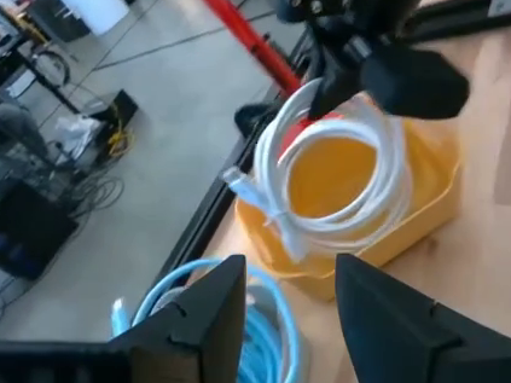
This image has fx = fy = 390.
I need to move sideways to line up with the yellow bin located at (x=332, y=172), and the move is three inches to the right.
The yellow bin lies ahead of the gripper tips, along the gripper axis, by thirteen inches.
